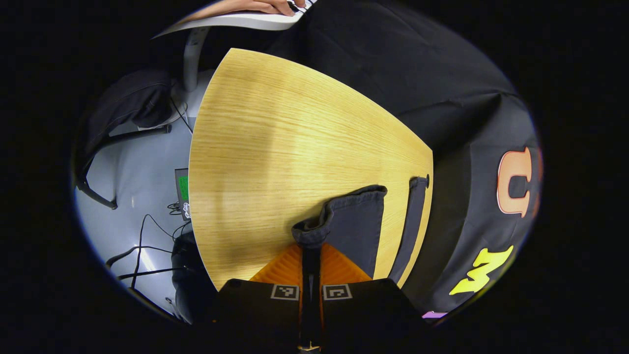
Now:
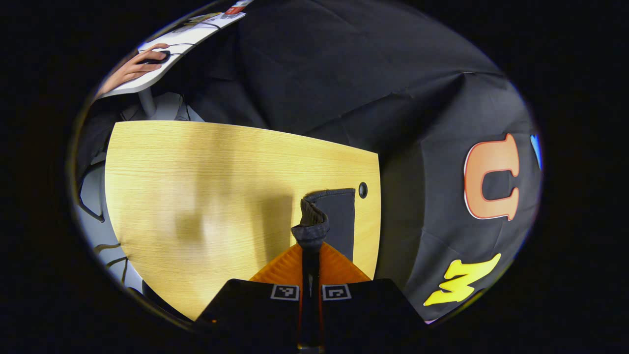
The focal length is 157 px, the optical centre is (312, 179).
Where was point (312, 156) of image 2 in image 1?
[410, 146]
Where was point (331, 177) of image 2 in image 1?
[417, 166]
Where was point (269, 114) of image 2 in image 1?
hidden
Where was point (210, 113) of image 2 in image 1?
hidden
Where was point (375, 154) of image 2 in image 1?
[430, 150]
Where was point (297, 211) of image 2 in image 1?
[404, 193]
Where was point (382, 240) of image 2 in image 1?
[426, 229]
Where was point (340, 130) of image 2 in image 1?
hidden
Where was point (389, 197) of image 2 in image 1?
[439, 190]
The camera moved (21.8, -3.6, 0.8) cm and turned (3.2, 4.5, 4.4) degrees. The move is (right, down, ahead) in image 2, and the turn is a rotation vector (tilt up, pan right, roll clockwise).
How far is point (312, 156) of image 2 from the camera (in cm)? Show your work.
In image 1: (410, 146)
Lens distortion: too large to triangulate
Depth by eye ≈ 35.7 cm
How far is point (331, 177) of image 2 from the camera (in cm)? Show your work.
In image 1: (417, 166)
Lens distortion: too large to triangulate
Depth by eye ≈ 39.8 cm
